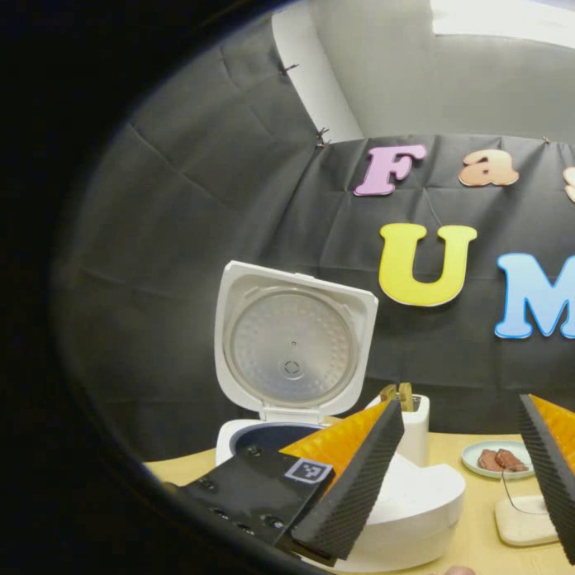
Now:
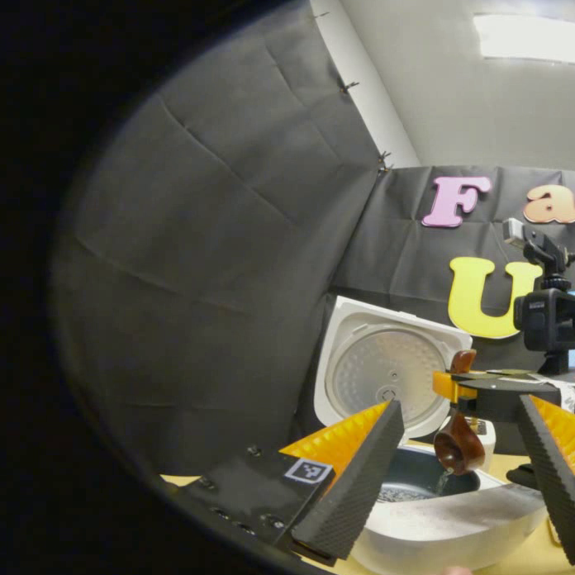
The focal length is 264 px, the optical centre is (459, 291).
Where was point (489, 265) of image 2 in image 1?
[421, 230]
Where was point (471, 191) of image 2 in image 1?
[405, 159]
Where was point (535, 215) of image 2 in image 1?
[471, 178]
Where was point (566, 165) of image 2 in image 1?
[507, 132]
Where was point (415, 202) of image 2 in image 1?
[349, 174]
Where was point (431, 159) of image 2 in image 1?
[373, 132]
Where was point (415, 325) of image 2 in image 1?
[313, 286]
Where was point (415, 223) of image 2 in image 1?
[348, 194]
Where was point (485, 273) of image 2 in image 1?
[416, 239]
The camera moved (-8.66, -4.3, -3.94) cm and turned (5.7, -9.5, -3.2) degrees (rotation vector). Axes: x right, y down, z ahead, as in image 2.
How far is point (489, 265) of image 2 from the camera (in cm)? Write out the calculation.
Same point in image 1: (421, 230)
Lens distortion: too large to triangulate
Depth by eye ≈ 97.3 cm
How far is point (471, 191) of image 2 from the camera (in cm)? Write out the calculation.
Same point in image 1: (405, 159)
Lens distortion: too large to triangulate
Depth by eye ≈ 113.7 cm
